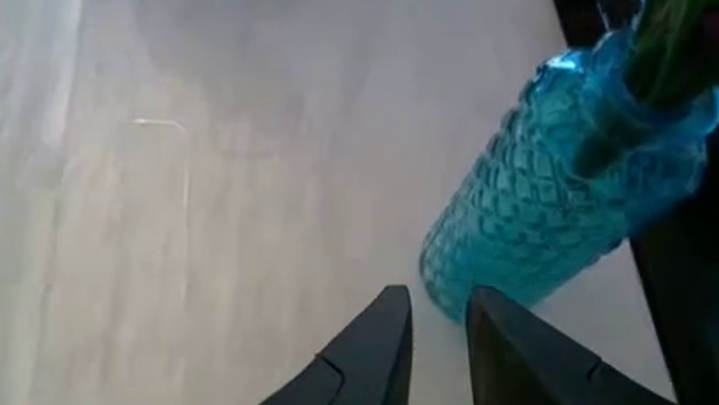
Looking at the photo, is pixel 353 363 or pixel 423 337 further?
pixel 423 337

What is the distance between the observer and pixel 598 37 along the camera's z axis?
0.342 meters

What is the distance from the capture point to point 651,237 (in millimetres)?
288

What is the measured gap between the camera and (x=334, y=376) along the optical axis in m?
0.068

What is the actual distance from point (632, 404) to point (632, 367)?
221 mm

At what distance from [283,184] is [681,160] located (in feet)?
0.558

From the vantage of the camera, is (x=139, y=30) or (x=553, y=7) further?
(x=553, y=7)

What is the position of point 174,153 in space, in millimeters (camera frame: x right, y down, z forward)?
(-86, -23, 265)

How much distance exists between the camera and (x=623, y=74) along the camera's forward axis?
0.457 feet

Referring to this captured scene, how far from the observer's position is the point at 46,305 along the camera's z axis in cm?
22.4

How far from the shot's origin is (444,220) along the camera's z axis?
0.232 metres

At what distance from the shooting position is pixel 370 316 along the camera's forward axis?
88mm

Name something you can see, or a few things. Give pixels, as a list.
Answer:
- blue glass vase [548, 209]

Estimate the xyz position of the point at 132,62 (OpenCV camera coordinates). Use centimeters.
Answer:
(-11.3, -7.0, 28.5)

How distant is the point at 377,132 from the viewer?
0.291m

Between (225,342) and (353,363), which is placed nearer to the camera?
(353,363)

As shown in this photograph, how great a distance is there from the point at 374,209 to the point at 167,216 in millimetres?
94

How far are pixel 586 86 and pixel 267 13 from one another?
21.5 centimetres
